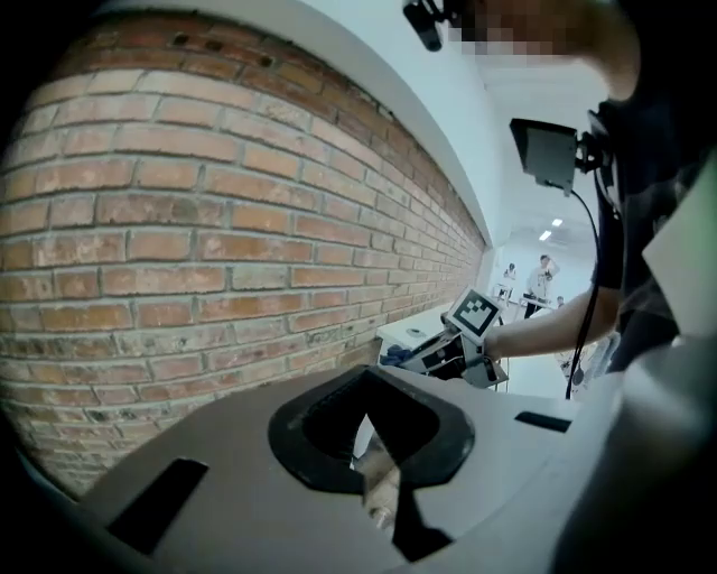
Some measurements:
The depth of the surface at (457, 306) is 22.7 cm.
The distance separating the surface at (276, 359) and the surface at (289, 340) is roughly 6.0 cm.
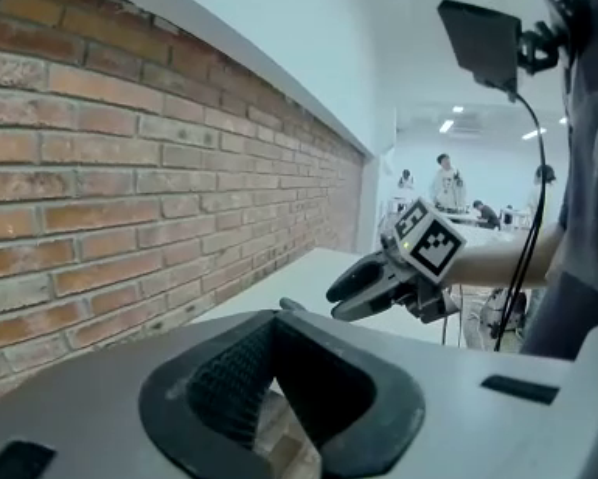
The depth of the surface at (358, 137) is 159.1 cm.
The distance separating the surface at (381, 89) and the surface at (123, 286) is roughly 302.7 cm.
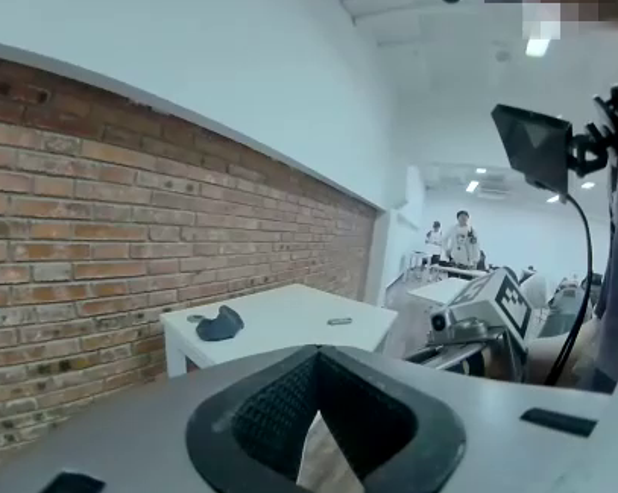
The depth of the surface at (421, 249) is 531.6 cm.
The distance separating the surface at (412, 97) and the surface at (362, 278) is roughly 246.0 cm.
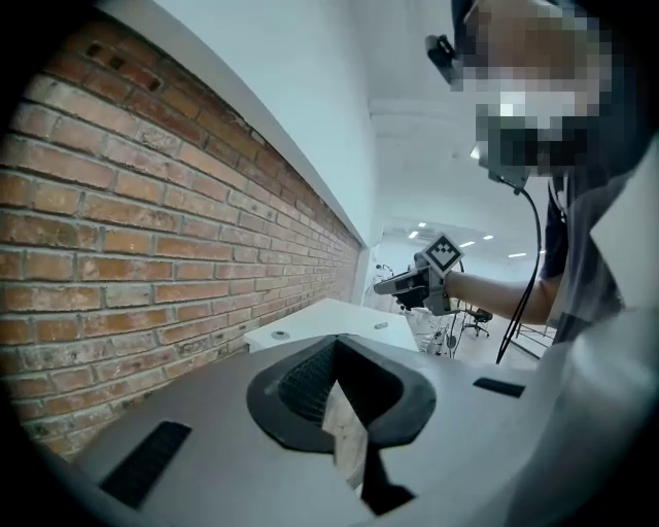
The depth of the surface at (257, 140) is 43.8 cm.
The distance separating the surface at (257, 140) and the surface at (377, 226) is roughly 267.8 cm.
